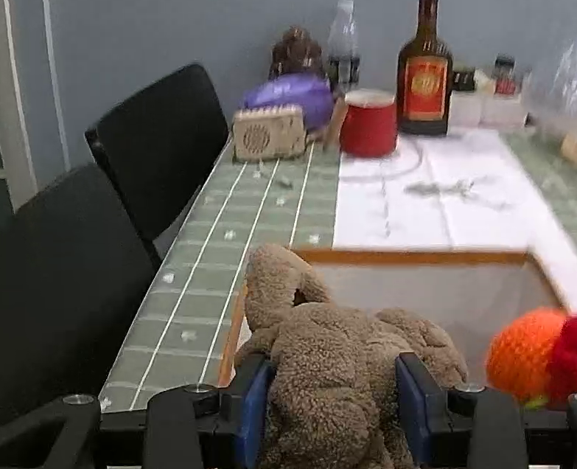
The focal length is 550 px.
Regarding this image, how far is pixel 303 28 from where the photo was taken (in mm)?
1016

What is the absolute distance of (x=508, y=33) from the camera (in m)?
0.98

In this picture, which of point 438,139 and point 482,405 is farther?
point 438,139

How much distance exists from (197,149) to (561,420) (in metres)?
0.81

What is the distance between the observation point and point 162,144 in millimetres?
761

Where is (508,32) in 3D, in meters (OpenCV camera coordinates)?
(0.429, -0.403, 0.977)

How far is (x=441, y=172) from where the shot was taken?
79.0 cm

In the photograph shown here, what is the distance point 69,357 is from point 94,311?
57mm

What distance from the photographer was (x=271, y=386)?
0.443 feet

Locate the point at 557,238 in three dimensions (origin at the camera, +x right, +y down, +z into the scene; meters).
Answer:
(0.322, 0.005, 0.608)

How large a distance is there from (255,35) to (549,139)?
0.59 metres

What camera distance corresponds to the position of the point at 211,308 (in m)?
0.52

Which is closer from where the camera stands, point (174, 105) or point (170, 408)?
point (170, 408)

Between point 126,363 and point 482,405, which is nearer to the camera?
point 482,405

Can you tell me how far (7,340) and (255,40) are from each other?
2.652 ft

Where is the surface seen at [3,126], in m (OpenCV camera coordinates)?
(-0.693, -0.257, 1.187)

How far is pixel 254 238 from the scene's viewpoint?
0.63 m

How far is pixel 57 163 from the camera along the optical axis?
1209mm

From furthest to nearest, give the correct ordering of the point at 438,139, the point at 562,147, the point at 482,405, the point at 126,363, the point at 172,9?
the point at 172,9 > the point at 438,139 > the point at 562,147 > the point at 126,363 > the point at 482,405

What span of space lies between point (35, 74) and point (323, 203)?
802mm

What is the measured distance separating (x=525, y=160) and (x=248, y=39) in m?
0.57

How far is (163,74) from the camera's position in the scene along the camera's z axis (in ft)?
3.56

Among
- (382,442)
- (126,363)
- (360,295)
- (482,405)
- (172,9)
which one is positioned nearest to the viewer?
(482,405)
